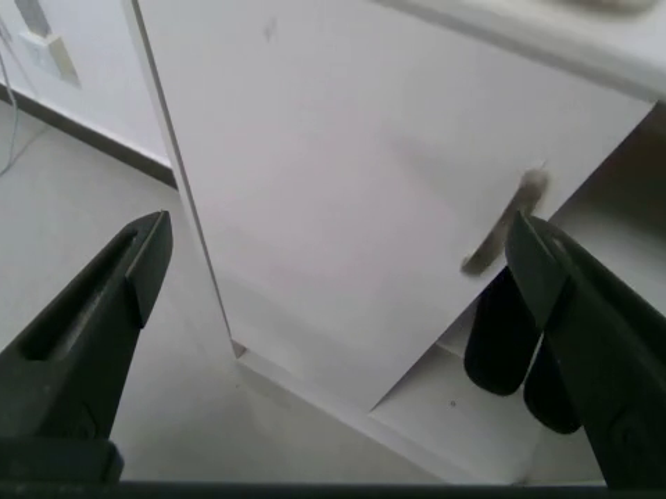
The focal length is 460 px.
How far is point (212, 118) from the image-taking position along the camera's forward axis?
0.32 m

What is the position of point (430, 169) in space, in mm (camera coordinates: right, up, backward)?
(56, 46, -266)

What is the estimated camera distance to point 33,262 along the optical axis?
3.238 feet

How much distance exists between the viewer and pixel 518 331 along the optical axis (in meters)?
0.59

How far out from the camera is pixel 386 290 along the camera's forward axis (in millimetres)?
391

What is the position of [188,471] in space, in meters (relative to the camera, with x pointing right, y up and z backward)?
(-0.271, -0.415, -0.830)

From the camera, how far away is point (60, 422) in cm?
7.1

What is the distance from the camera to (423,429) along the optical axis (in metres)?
0.76

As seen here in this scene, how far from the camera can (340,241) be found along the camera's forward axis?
365mm

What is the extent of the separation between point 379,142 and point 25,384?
227 mm

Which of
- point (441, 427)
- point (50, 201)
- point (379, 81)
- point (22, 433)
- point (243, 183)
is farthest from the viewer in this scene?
point (50, 201)

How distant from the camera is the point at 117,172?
109.7cm

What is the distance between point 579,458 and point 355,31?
0.61 meters

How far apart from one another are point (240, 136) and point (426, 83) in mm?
145

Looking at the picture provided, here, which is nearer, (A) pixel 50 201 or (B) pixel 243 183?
(B) pixel 243 183

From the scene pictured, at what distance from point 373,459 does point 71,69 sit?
1.00m

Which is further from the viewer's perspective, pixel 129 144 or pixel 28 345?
pixel 129 144
